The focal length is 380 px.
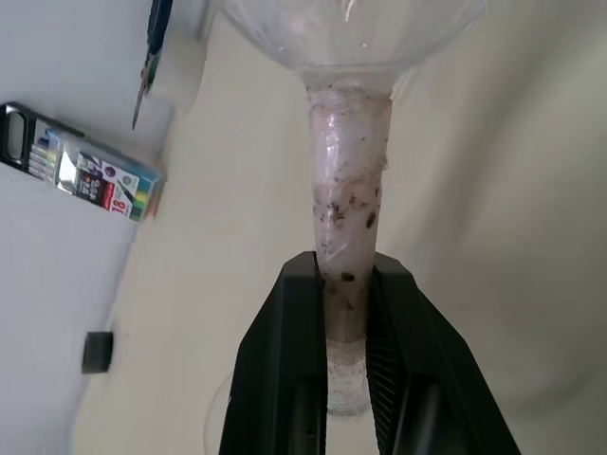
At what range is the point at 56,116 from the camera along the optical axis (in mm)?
491

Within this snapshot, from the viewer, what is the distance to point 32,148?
1.568 ft

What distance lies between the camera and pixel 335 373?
0.087m

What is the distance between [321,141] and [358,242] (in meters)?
0.021

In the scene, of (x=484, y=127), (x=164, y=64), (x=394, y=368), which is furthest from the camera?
(x=164, y=64)

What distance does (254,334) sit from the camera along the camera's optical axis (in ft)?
0.218

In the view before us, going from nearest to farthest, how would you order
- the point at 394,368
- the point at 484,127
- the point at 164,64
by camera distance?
the point at 394,368 → the point at 484,127 → the point at 164,64

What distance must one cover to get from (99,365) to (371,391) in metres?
0.625

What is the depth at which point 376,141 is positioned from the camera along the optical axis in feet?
0.228

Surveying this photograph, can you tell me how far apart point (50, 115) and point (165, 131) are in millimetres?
144

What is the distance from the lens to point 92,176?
18.86 inches

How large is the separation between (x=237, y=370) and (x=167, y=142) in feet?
1.701

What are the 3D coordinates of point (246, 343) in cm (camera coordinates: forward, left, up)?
(6.5, 0.9, -2.0)

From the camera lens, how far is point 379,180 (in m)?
0.073

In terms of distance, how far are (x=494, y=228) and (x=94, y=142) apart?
50.5 centimetres

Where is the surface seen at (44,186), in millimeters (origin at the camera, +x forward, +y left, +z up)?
(532, 362, 59)

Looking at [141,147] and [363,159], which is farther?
[141,147]

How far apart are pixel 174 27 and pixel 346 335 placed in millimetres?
455

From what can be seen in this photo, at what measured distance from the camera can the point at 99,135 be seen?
516 millimetres

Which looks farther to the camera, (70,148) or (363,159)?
(70,148)

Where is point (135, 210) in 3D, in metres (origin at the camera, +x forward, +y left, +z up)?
(0.489, 0.212, 0.021)

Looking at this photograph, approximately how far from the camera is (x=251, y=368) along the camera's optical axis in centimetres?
6.2

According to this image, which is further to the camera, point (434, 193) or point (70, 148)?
point (70, 148)
